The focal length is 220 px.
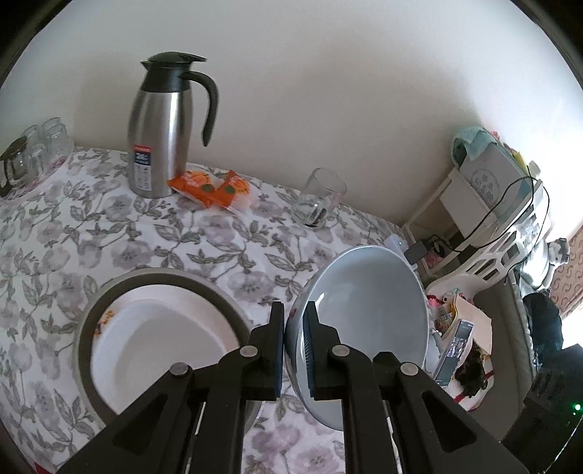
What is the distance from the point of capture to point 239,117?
1.429 feet

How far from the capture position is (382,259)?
5.71 inches

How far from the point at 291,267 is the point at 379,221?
37.9cm

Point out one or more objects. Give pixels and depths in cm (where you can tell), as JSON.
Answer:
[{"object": "steel jug", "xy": [164, 128], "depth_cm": 28.5}, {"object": "glass", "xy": [321, 199]}, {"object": "white dish", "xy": [153, 343], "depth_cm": 21.8}, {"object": "orange packets", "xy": [211, 188], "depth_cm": 40.4}, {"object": "grey-rimmed plate", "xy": [109, 292], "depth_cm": 20.0}]

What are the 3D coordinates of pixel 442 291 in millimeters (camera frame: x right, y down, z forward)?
(456, 122, 551)

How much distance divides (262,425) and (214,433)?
0.269 meters

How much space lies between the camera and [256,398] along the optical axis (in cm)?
6.7

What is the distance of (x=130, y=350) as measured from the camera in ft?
0.641

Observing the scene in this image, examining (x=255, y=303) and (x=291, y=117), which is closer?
(x=255, y=303)

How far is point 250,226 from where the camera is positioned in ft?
1.396

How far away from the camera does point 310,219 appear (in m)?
0.473

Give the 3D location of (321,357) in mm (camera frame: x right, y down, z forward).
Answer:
(12, 41, 79)

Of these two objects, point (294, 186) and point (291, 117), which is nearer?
point (291, 117)

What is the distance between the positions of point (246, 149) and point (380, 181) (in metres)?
0.389

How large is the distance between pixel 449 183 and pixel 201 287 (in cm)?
71.8

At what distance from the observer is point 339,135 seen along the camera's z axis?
1.607 feet

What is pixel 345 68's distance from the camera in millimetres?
354

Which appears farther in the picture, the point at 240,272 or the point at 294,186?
the point at 294,186
